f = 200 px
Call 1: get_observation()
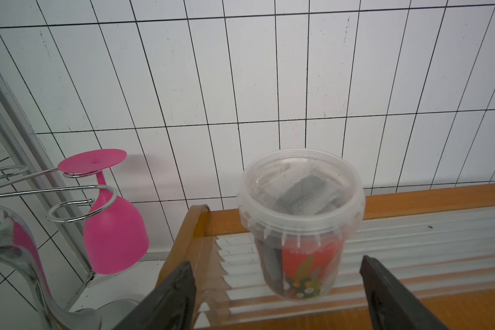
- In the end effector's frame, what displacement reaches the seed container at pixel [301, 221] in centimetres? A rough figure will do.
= 1 to the right, 2 up, 0 forward
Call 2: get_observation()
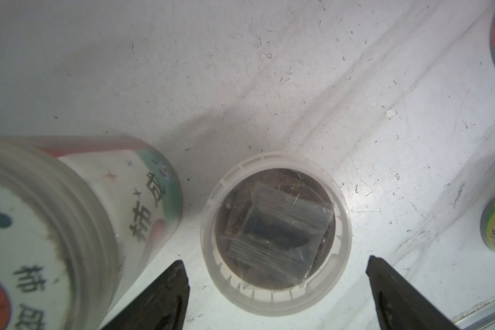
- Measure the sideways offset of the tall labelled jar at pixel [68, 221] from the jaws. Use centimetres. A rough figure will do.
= 6 to the left
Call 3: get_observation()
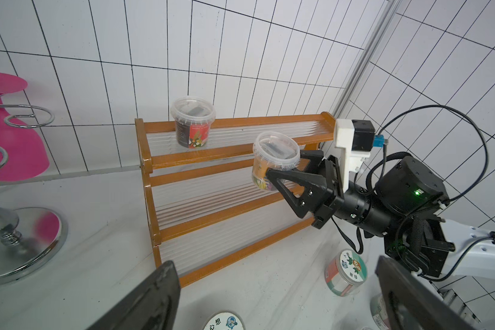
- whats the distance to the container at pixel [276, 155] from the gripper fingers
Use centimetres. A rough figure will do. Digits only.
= 19
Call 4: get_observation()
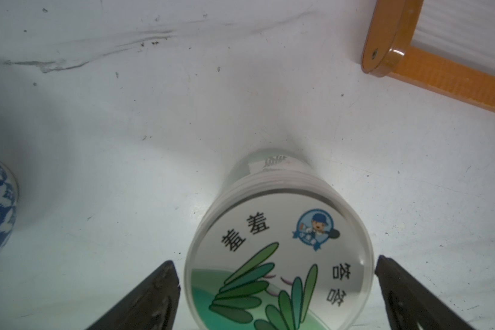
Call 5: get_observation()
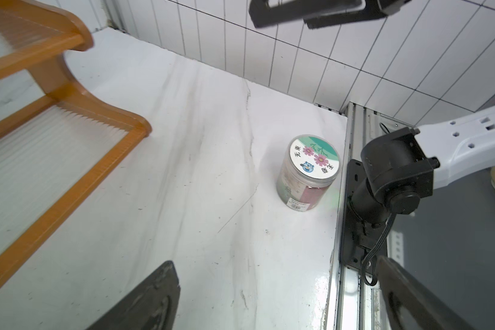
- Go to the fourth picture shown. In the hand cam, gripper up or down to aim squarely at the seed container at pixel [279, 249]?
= up
